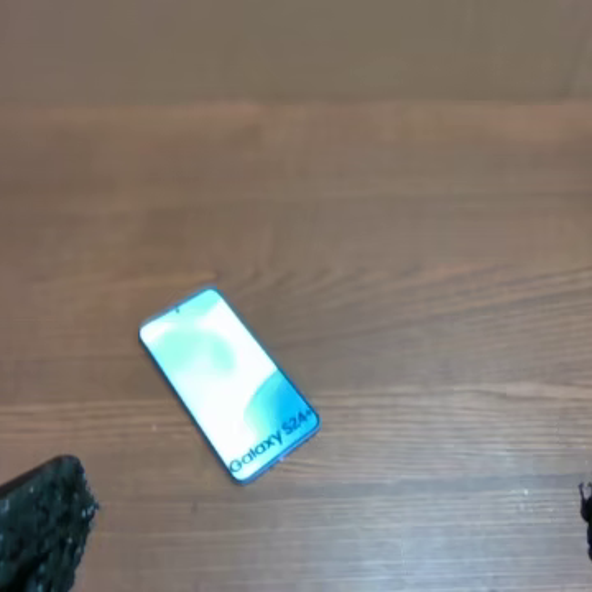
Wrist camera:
**Question:** How far should the jaws open to grab the phone?
**Answer:** 7.2 cm.

